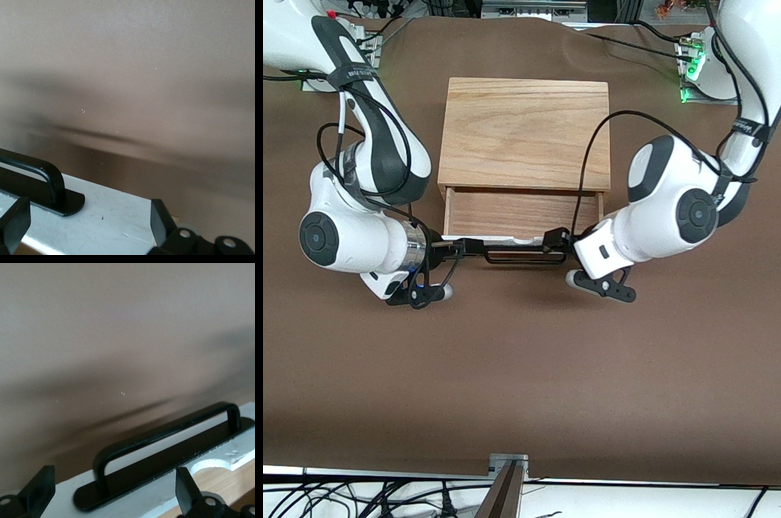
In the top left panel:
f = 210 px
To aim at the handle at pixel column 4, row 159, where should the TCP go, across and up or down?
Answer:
8.8 cm left and 2.5 cm up.
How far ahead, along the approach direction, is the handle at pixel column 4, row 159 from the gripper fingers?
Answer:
3.9 cm.
